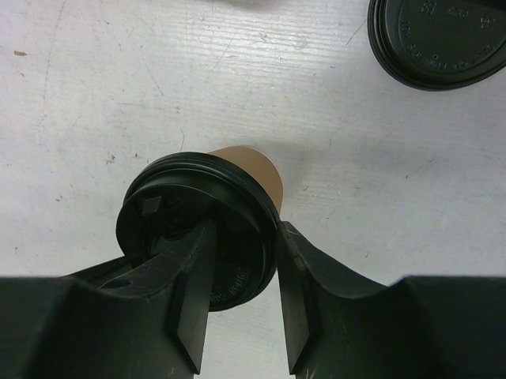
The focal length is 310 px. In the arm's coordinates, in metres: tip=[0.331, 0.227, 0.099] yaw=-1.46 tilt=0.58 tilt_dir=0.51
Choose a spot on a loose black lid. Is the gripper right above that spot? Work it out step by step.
Loose black lid: at (439, 39)
Spot straight below the gripper: (245, 227)
Offset right in the picture ≈ 0.090 m
Offset up in the picture ≈ 0.090 m
Picture right, in the arm's axes = (cos(yaw), sin(yaw)) = (cos(-1.46), sin(-1.46)) = (0.111, -0.994)
Picture up, in the arm's axes = (-sin(yaw), cos(yaw)) = (0.994, 0.111)
Move = offset right * picture right + offset up * picture up = 0.090 * (0.111, -0.994) + 0.090 * (0.994, 0.111) = (0.099, -0.079) m
New position = tip + move = (0.331, 0.227) + (0.099, -0.079) = (0.430, 0.148) m
Length of the move = sqrt(0.099^2 + (-0.079)^2) = 0.127 m
Lined up (within 0.02 m)? 0.127 >= 0.02, so no
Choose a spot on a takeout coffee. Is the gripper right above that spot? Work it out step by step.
Takeout coffee: at (253, 162)
Spot straight below the gripper: (245, 227)
Offset right in the picture ≈ -0.014 m (measured parallel to the ground, though from here the point appears right of the landing spot)
Offset up in the picture ≈ 0.014 m
Picture right, in the arm's axes = (cos(yaw), sin(yaw)) = (cos(-1.46), sin(-1.46)) = (0.111, -0.994)
Picture up, in the arm's axes = (-sin(yaw), cos(yaw)) = (0.994, 0.111)
Move = offset right * picture right + offset up * picture up = -0.014 * (0.111, -0.994) + 0.014 * (0.994, 0.111) = (0.012, 0.015) m
New position = tip + move = (0.331, 0.227) + (0.012, 0.015) = (0.343, 0.242) m
Length of the move = sqrt(0.012^2 + 0.015^2) = 0.019 m
Lined up (within 0.02 m)? 0.019 < 0.02, so yes
